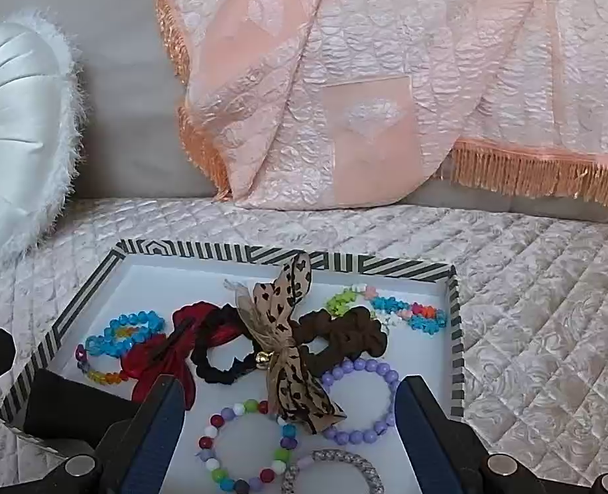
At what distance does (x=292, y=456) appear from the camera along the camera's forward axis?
0.241 m

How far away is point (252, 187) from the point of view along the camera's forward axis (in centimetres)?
49.6

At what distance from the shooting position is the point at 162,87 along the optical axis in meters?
0.487

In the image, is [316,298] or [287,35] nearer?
[316,298]

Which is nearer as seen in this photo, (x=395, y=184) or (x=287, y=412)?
(x=287, y=412)

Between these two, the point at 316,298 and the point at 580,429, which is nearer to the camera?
the point at 580,429

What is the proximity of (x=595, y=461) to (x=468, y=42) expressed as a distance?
14.69 inches

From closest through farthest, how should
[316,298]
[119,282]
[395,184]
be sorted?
[316,298]
[119,282]
[395,184]

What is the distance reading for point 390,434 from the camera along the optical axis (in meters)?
0.248

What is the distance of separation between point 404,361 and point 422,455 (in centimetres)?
21.5

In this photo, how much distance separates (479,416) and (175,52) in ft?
1.626

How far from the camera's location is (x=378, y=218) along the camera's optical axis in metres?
0.457

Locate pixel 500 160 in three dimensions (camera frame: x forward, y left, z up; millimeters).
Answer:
(387, -205, 93)

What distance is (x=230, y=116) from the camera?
44.4cm

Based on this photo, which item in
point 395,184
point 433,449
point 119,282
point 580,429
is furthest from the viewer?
point 395,184

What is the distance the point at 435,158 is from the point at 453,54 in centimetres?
11.1

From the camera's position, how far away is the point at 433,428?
0.086 meters

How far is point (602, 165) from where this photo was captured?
1.151 ft

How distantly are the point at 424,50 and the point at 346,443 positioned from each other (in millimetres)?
357

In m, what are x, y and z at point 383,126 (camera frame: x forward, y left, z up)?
(0.405, -0.082, 0.125)

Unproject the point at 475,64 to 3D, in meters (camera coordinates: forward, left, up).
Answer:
(0.344, -0.166, 0.178)

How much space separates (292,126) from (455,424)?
408 millimetres

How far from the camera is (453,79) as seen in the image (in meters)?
0.356
